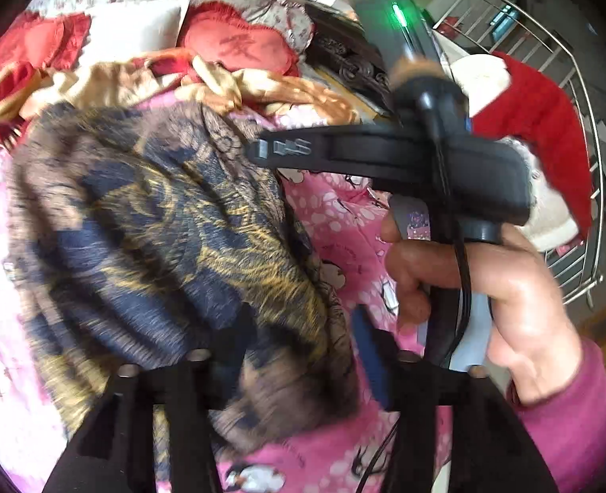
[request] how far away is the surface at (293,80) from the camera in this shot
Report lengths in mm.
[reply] Close to 395 mm.
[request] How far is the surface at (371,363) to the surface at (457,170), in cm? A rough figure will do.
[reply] Estimated: 8 cm.
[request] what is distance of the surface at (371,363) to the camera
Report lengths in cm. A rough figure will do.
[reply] Roughly 9 cm.
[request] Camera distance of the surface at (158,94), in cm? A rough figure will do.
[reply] I'd estimate 21 cm.
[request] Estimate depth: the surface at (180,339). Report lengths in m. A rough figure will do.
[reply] Its depth is about 0.12 m.
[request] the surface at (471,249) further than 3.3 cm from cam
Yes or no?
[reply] yes
